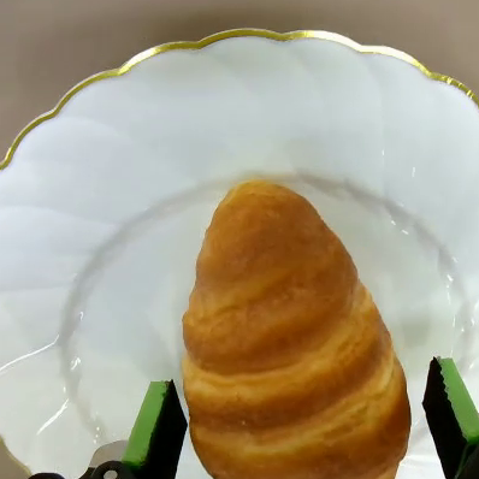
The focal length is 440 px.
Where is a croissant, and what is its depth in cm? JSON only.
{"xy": [294, 379], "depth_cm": 10.7}
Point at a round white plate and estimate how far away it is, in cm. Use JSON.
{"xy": [82, 235], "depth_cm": 11.5}
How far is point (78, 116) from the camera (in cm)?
9.7
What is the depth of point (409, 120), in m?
0.106
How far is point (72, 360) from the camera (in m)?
0.135
